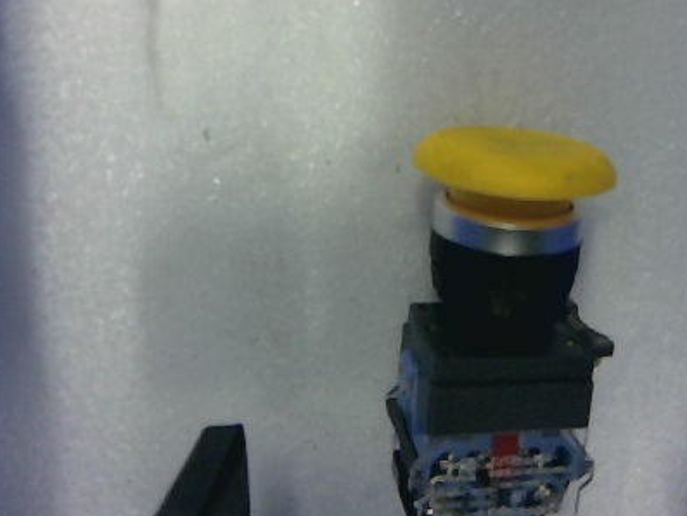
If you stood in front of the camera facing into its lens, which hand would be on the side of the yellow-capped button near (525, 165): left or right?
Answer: left
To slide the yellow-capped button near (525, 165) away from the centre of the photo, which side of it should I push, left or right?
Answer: left
